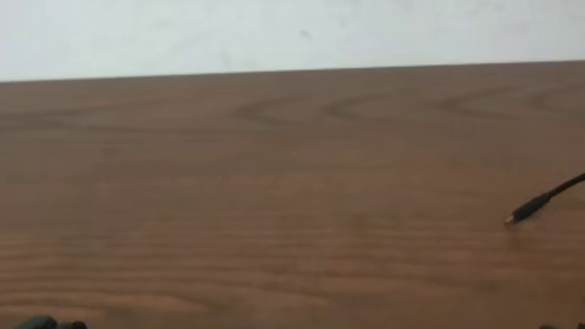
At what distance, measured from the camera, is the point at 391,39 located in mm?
581

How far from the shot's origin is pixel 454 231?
0.365 metres

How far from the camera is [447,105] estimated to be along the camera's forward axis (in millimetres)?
517

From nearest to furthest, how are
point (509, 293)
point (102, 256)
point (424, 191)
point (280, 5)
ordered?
1. point (509, 293)
2. point (102, 256)
3. point (424, 191)
4. point (280, 5)

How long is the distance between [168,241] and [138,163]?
0.357 feet

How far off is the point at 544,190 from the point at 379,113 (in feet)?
0.562

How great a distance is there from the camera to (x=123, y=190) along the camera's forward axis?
42.9cm

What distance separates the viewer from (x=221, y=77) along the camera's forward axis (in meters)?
0.599

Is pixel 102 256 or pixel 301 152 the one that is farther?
pixel 301 152

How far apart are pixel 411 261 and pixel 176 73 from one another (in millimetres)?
370

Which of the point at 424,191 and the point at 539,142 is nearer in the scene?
the point at 424,191

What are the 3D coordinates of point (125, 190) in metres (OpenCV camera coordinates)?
(-0.128, 0.020, 0.428)

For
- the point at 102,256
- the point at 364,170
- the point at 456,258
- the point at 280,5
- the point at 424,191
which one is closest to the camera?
the point at 456,258

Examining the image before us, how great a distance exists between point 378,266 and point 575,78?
0.360 m

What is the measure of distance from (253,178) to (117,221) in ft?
0.344

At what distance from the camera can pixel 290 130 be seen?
49.2 centimetres

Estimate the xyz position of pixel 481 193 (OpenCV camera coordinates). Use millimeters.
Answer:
(143, 22, 399)

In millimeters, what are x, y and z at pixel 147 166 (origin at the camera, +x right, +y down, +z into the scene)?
(-119, 2, 454)

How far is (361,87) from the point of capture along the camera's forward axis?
562mm

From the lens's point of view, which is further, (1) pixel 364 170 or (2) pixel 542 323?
(1) pixel 364 170

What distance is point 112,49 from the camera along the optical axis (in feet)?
1.945

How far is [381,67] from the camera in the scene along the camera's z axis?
0.599m

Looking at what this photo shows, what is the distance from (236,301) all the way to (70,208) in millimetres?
166
